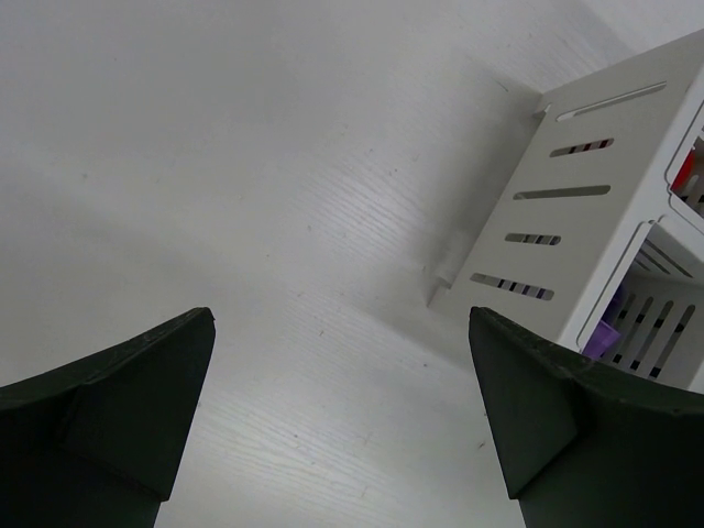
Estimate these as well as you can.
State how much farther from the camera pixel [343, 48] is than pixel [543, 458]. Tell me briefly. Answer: Approximately 194 mm.
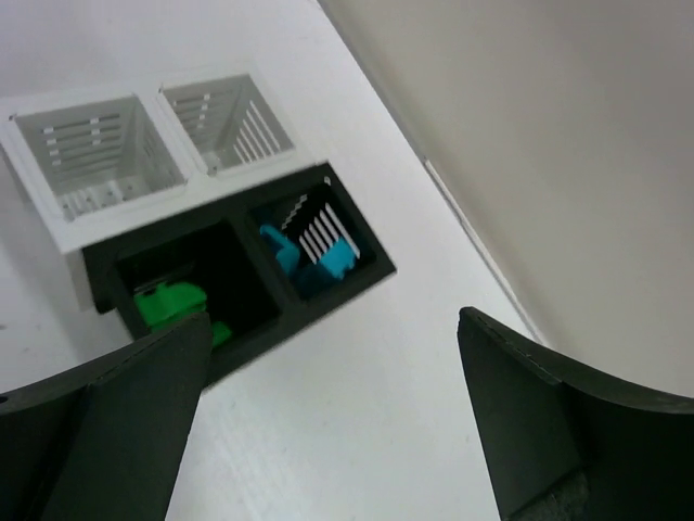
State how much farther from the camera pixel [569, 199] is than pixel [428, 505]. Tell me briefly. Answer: Approximately 71 mm.
